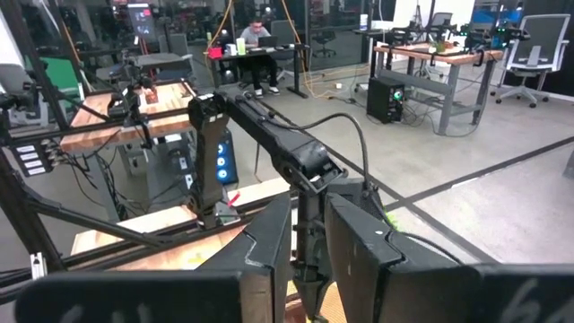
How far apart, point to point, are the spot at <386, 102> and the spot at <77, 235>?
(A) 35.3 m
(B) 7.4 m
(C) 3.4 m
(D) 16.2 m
C

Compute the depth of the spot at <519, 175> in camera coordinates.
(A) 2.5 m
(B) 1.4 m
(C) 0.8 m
A

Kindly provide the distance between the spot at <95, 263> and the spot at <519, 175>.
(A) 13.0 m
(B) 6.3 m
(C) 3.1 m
C

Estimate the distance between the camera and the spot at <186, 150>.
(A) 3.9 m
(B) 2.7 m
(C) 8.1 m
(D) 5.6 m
B

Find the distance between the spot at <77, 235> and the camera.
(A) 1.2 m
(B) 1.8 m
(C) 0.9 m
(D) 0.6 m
C

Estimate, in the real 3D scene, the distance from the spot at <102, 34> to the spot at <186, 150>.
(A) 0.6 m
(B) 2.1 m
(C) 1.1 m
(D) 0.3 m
B

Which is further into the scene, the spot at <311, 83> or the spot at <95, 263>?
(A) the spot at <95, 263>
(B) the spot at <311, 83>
B

